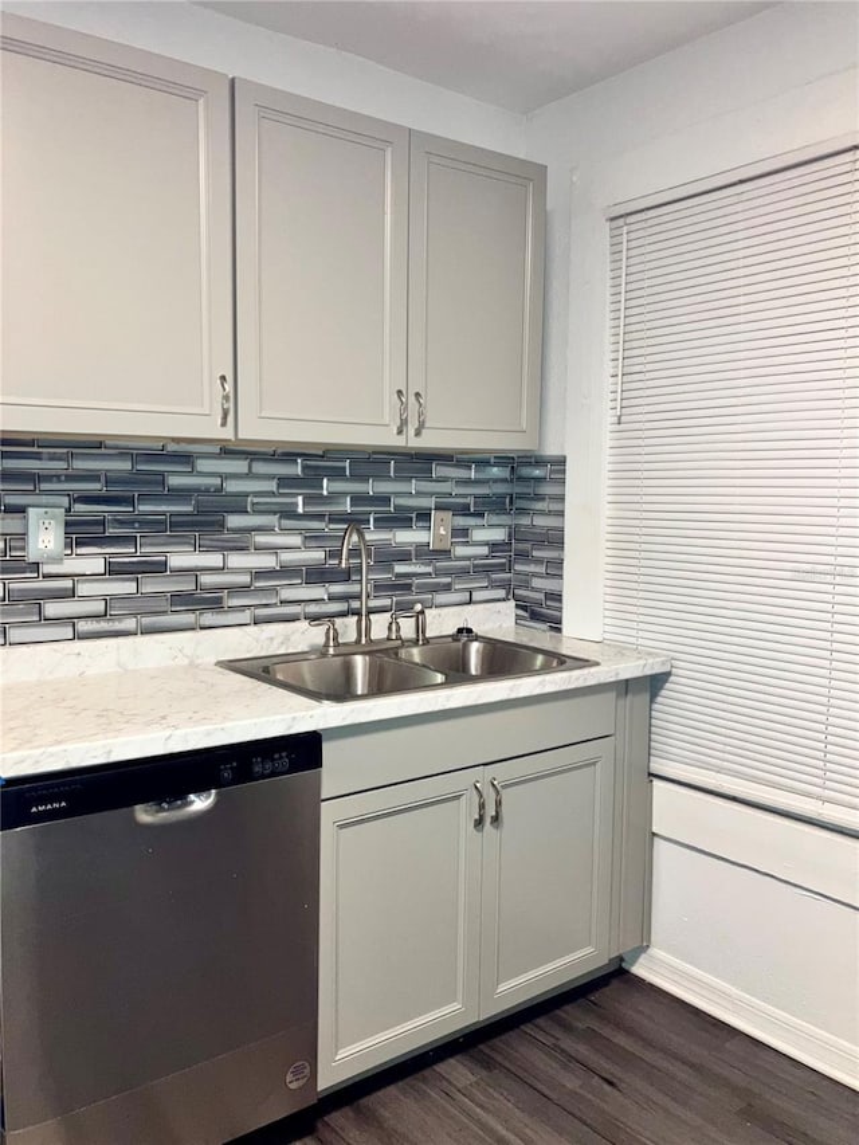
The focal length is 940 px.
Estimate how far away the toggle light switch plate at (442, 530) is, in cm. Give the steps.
Edge pixels: (441, 509), (440, 551)
True span ~ 12.8 cm
Span in pixels = sqrt((441 - 440)**2 + (551 - 509)**2) = 42 px
Depth = focal length * true span / span in pixels = 940 * 12.8 / 42 = 286.5 cm
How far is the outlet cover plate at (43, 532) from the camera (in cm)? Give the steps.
Edge pixels: (45, 507), (45, 564)
True span ~ 12.9 cm
Span in pixels = 564 - 507 = 57 px
Depth = focal length * true span / span in pixels = 940 * 12.9 / 57 = 212.7 cm
